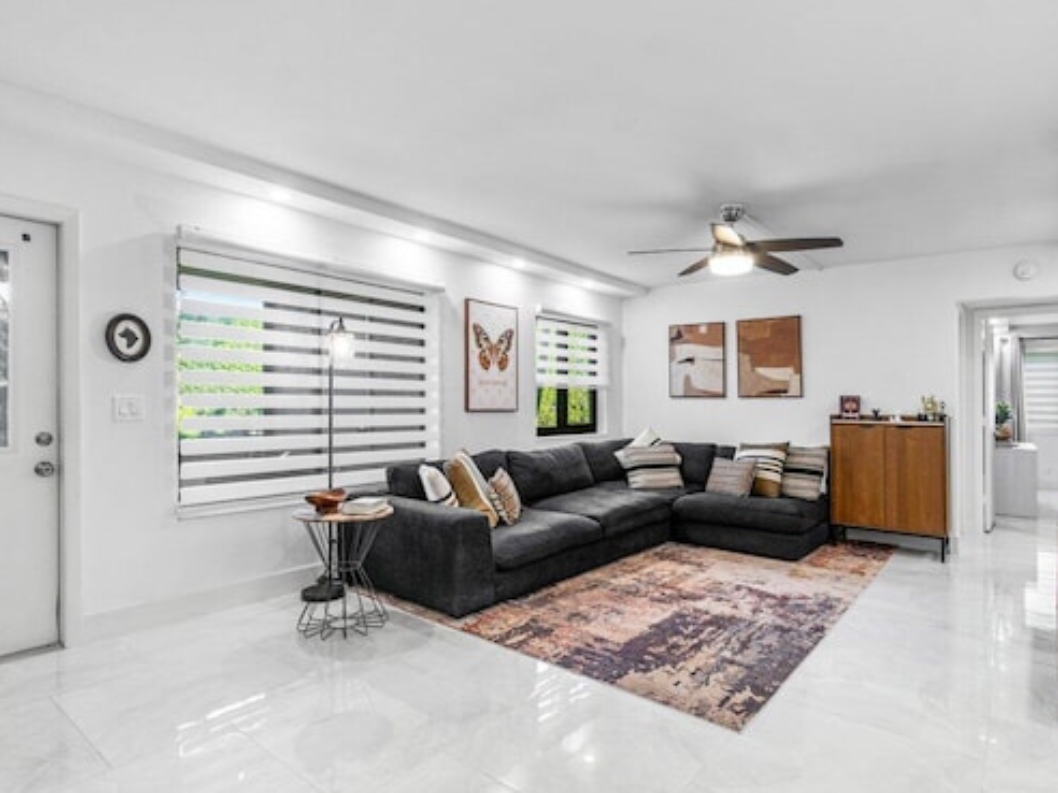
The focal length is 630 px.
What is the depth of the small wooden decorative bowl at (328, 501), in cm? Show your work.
Edge pixels: (306, 503), (346, 495)
True size ≈ 21.7 cm
Size in pixels = √((346 - 306)² + (503 - 495)²) = 41 px
Depth = focal length × true size / size in pixels = 630 × 21.7 / 41 = 333.4 cm
